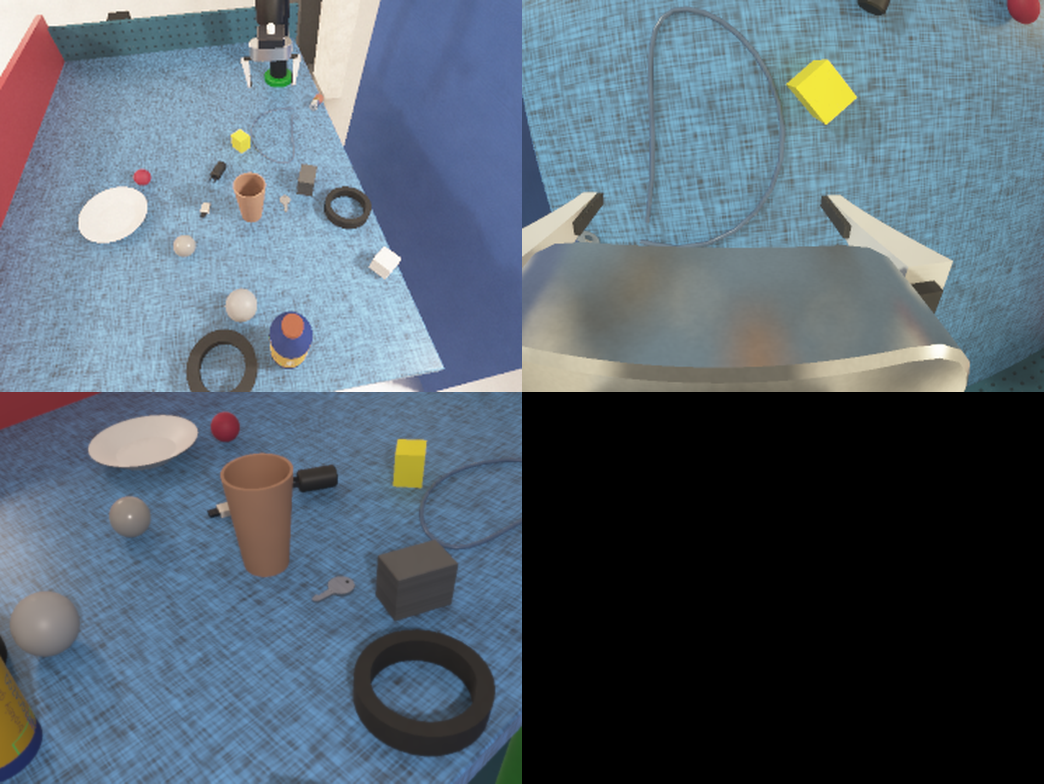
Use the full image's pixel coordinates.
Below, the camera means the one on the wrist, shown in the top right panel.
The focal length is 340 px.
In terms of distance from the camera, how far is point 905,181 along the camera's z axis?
332mm

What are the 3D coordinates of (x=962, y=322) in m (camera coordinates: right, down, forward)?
(0.270, 0.188, 0.440)

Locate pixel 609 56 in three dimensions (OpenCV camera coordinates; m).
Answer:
(-0.143, -0.117, 0.242)

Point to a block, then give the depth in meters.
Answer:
[822, 90], 0.244 meters

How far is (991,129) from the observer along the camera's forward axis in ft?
1.083

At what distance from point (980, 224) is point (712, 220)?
31.5 cm

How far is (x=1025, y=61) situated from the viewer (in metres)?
0.308

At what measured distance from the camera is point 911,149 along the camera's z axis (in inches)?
12.60

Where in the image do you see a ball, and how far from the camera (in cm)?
[1023,6], 25.2 cm

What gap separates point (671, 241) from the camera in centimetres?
31.4

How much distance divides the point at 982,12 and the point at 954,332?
1.383ft

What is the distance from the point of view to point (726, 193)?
305 mm

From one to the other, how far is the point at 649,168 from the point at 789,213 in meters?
0.135

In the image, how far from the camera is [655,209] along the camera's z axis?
0.981 feet

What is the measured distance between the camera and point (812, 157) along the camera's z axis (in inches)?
12.03
